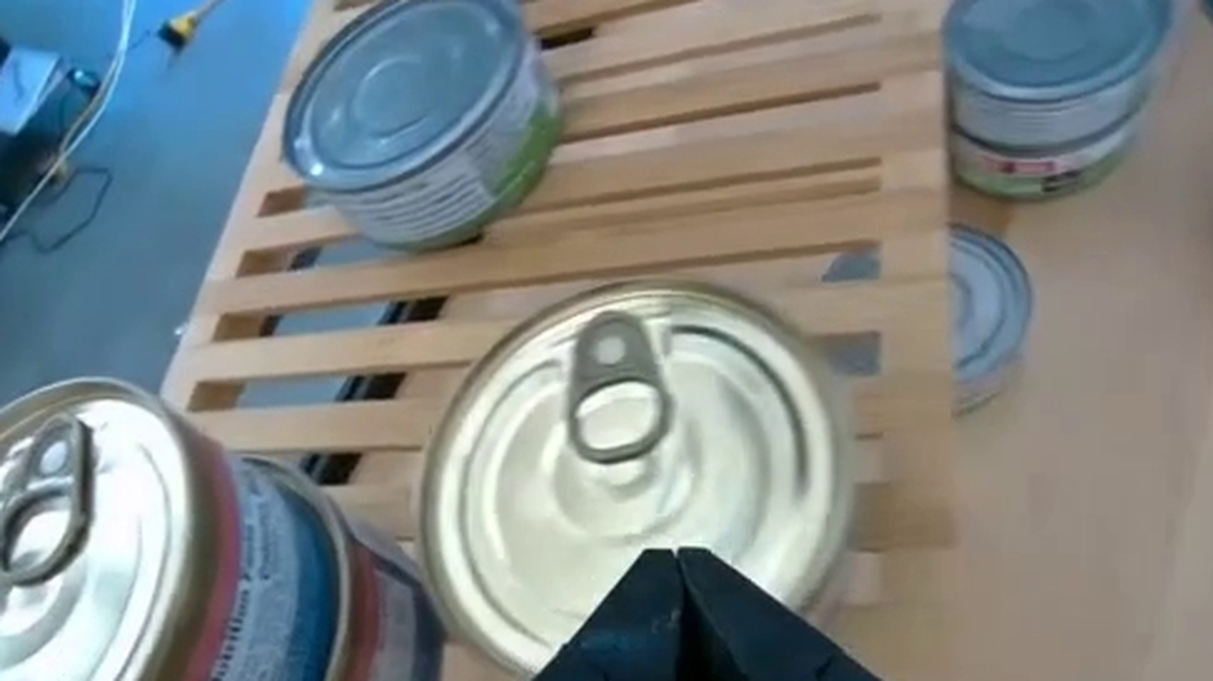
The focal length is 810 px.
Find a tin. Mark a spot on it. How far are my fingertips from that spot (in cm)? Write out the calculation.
Where the fingertips would meet: pixel (673, 593), depth: about 11.0 cm
Tin: pixel (645, 430), depth: about 15.8 cm
Forward = object depth - fingertip depth = 15.8 - 11.0 = 4.8 cm
Right of the fingertips: about -0.1 cm
Down from the fingertips: about -2.3 cm
Distance = sqrt(forward^2 + right^2 + down^2) = sqrt(4.8^2 + (-0.1)^2 + (-2.3)^2) = 5.3 cm
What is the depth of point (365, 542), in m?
0.18
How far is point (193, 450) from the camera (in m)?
0.15
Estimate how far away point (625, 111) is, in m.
0.25
